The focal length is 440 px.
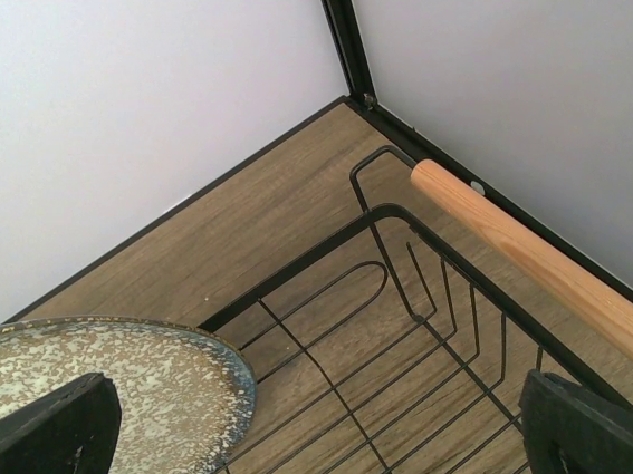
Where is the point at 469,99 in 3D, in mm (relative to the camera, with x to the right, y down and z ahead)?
(163, -147, 467)

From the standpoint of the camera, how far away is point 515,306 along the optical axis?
24.3cm

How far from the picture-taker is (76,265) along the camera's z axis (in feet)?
2.11

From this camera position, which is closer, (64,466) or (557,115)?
(64,466)

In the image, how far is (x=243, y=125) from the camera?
636 millimetres

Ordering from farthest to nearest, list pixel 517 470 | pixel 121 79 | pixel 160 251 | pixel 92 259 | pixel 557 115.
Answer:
pixel 92 259
pixel 160 251
pixel 121 79
pixel 557 115
pixel 517 470

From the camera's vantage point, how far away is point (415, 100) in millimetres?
575

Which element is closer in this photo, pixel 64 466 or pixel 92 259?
pixel 64 466

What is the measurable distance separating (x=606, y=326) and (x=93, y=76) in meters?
0.55

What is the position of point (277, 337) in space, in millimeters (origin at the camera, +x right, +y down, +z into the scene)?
(-41, 104, 451)

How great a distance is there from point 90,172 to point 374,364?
0.44 metres

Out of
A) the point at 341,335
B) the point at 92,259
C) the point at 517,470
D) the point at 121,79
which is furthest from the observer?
the point at 92,259

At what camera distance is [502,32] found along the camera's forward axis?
1.212ft

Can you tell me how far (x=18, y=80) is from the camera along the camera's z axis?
46.9 cm

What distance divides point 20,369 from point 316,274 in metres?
0.30

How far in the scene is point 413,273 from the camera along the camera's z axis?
0.44 m

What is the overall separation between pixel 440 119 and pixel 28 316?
0.62m

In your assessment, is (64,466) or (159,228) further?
(159,228)

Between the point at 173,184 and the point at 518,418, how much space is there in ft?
1.72

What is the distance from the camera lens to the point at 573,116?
0.36 metres

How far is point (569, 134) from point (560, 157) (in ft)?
0.10

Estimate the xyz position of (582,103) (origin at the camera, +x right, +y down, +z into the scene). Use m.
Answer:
(0.206, -0.104, 0.339)

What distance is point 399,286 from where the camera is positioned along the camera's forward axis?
0.41 metres
